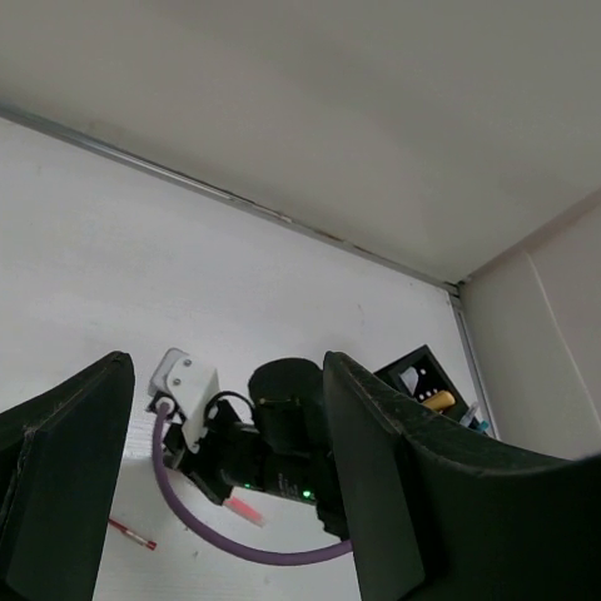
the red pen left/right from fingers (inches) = 3.6 to the left
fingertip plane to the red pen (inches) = 1.6
